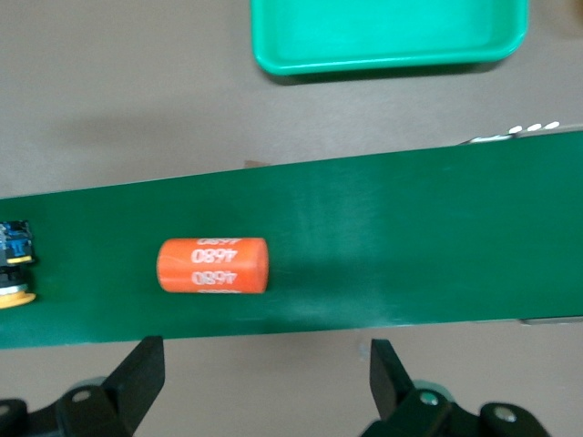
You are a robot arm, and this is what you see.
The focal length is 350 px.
Find which of pixel <158, 108> and pixel <369, 158> lies farther from the camera. Format: JSON
=> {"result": "pixel <158, 108>"}
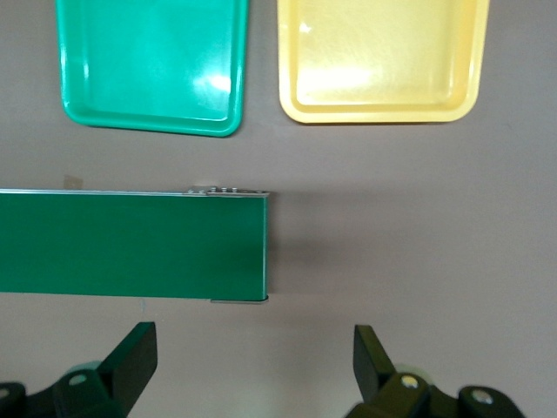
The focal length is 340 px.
Find which of pixel <133, 341> and pixel <256, 279> lies farther from the camera. Format: JSON
=> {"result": "pixel <256, 279>"}
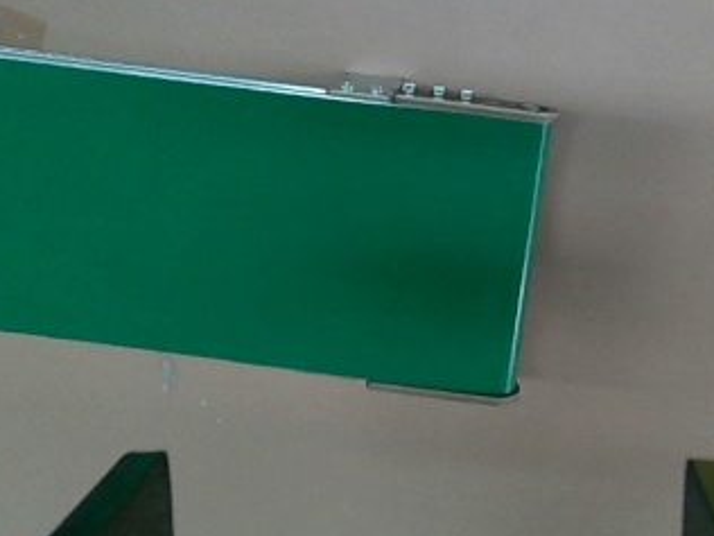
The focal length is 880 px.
Find which of pixel <575, 292> and pixel <425, 159> lies farther from the camera. Format: JSON
=> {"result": "pixel <575, 292>"}
